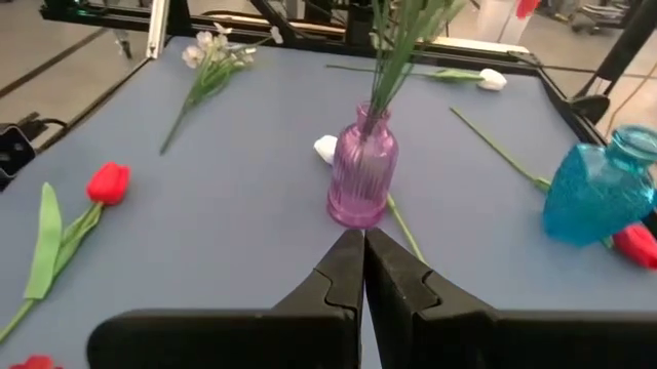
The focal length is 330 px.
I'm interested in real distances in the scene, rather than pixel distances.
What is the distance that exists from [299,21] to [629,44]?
2488 millimetres

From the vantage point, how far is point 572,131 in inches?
21.01

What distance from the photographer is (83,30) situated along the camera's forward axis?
248.1 centimetres

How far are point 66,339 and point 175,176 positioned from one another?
18.5 cm

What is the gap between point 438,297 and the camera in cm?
6.2

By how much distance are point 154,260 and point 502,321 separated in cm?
33.0

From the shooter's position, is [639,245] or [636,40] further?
[636,40]

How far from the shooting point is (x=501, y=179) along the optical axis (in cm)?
43.2

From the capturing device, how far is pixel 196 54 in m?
0.555

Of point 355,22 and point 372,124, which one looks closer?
point 372,124

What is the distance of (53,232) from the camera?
28.9cm

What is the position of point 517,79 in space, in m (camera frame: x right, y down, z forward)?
(0.361, -0.208, 0.647)

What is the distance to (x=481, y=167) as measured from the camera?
1.468ft

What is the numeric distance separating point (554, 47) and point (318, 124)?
3712 millimetres

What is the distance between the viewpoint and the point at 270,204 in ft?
1.205

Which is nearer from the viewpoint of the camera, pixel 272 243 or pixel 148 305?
pixel 148 305

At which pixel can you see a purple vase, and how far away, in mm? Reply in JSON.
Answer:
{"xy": [361, 181], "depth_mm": 316}

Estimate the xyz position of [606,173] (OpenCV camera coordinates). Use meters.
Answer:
(0.256, -0.011, 0.309)
